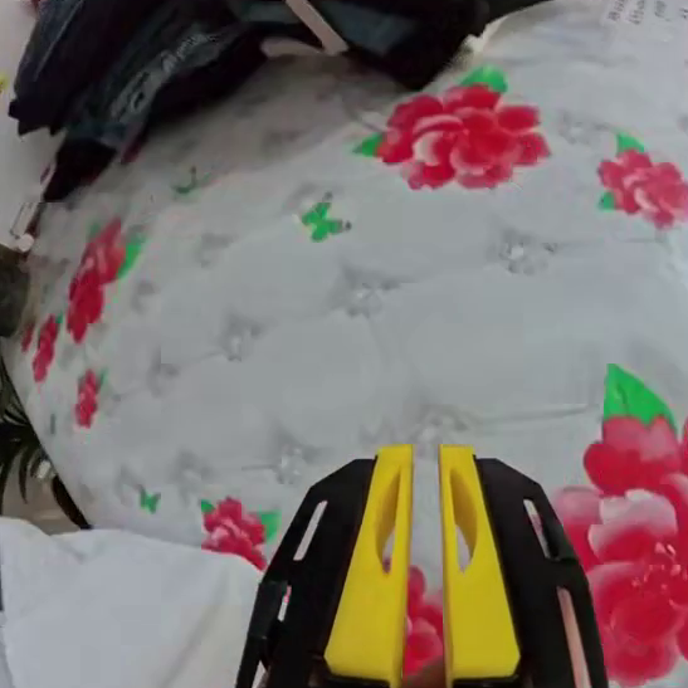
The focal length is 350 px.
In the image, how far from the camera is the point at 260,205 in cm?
34.3

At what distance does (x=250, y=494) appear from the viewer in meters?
0.25

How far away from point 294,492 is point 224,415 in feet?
0.30

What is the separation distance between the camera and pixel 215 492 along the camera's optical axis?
0.27 m

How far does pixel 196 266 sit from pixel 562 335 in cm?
33.2

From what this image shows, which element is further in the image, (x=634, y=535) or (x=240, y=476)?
(x=240, y=476)

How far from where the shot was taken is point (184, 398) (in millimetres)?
309

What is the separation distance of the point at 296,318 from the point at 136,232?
323mm

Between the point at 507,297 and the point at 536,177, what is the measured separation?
10.8cm

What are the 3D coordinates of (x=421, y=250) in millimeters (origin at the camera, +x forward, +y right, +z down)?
(259, 55, -70)

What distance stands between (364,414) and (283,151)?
0.970 ft

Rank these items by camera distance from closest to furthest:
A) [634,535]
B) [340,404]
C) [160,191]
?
1. [634,535]
2. [340,404]
3. [160,191]

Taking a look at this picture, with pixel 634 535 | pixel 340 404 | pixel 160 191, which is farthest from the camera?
pixel 160 191

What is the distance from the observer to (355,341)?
252 millimetres

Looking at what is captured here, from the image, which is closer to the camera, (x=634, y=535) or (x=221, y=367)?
(x=634, y=535)

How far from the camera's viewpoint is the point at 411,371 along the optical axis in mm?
229

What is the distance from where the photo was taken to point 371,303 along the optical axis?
25.7 cm

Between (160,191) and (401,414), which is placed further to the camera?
(160,191)

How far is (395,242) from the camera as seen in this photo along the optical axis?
27.0 cm

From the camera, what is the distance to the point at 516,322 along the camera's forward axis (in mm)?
215

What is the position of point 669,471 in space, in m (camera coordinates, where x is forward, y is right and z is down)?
(0.144, 0.196, 0.062)

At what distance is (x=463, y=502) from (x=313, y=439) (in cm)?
16.7

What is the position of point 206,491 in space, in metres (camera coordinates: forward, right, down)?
(0.270, -0.119, 0.115)
